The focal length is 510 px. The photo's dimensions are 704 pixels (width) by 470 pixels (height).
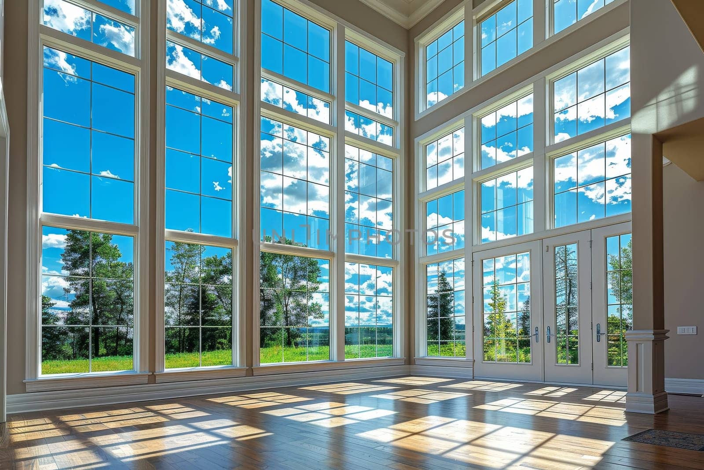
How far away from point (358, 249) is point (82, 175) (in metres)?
4.93

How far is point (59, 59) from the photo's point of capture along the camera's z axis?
21.9ft

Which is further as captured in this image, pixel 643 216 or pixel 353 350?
pixel 353 350

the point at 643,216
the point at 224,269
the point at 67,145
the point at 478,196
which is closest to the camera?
the point at 643,216

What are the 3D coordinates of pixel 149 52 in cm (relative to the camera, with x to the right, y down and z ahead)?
(-288, -259, 730)

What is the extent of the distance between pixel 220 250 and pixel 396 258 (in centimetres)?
390

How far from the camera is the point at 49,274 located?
6.33m

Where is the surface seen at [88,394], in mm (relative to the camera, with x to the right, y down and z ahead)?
(-3237, 1949, 6301)

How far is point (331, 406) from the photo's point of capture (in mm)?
5992

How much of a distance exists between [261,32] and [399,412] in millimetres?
6466

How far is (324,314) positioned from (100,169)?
170 inches

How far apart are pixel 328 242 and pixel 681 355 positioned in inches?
220

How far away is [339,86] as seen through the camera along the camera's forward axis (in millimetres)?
9672

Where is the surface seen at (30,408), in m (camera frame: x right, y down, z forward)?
(-3.71, 2.00, 5.91)

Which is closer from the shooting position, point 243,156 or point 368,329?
point 243,156

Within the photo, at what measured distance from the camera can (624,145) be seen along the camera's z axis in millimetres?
7207

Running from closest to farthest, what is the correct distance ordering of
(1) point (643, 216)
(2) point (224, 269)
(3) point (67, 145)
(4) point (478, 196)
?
(1) point (643, 216) < (3) point (67, 145) < (2) point (224, 269) < (4) point (478, 196)

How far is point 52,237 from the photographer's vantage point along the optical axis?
6414 millimetres

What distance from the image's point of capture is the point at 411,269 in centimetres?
1056

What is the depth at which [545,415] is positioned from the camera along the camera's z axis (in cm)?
523

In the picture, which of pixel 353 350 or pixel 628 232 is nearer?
pixel 628 232

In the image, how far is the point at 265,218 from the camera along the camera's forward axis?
8500mm

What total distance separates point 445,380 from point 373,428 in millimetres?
4459
